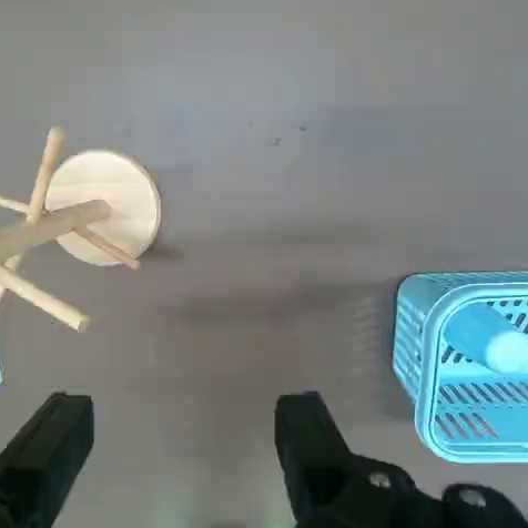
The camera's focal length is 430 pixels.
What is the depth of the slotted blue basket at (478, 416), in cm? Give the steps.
True size ≈ 23.0 cm
Opposite edges: (479, 273), (479, 462)
Size in pixels = 462 - 273 = 189 px
Distance from the camera = focal length × true size / size in pixels = 430 × 23.0 / 189 = 52.3 cm
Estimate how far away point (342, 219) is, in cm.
55.9
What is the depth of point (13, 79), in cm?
52.5
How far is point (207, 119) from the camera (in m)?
0.532
